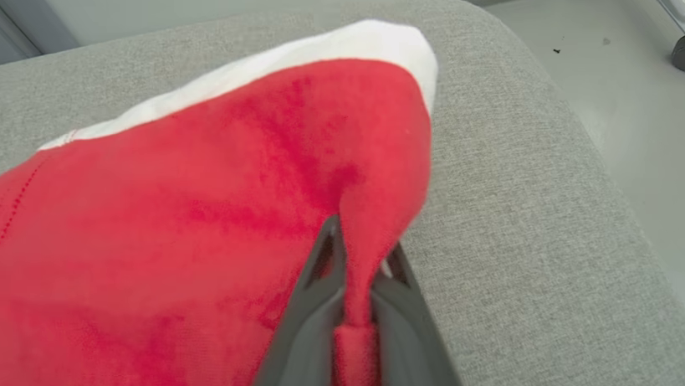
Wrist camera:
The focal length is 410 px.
Operator: How far is pixel (150, 87) from pixel (464, 227)? (Unit: m) Return JSON.
Robot: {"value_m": 0.144}
Operator: How far is pixel (215, 47) from pixel (26, 14)? (Unit: m) Return JSON.
Robot: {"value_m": 0.463}
Operator: How far is pixel (661, 91) from pixel (74, 87)? (Unit: m) Return JSON.
Robot: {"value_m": 0.708}
Operator: please estimate depth for pixel (26, 14)
(Unit: m) Return JSON.
Robot: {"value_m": 0.483}
Operator: Tell me the distance between the camera and pixel (661, 91). (Unit: m) Return JSON.
Robot: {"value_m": 0.579}
